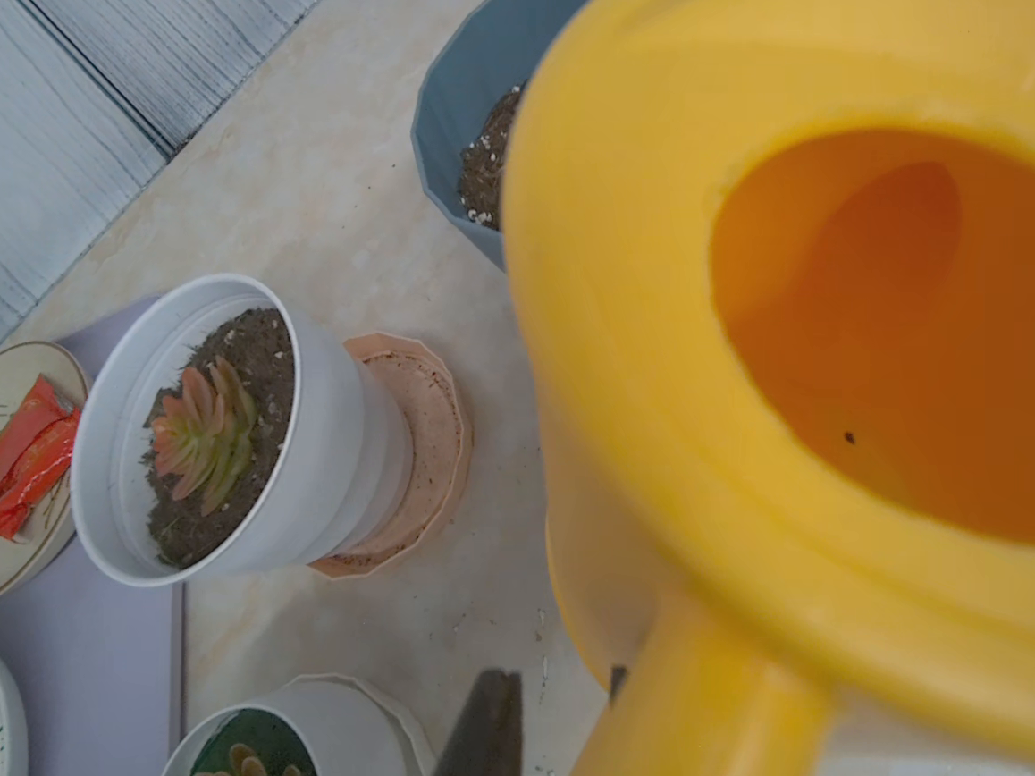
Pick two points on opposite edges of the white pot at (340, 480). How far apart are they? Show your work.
True size: about 13.0 cm
Edges: (213, 275), (254, 571)
Size in the image = sqrt((254 - 213)^2 + (571 - 275)^2) = 299 px
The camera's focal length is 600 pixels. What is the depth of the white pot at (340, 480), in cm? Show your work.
Depth = focal length * true size / size in the image = 600 * 13.0 / 299 = 26.1 cm
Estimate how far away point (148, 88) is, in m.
0.51
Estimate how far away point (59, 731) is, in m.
0.36
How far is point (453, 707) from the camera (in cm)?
29.8
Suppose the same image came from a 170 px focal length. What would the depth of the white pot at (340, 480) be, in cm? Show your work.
Depth = focal length * true size / size in the image = 170 * 13.0 / 299 = 7.4 cm
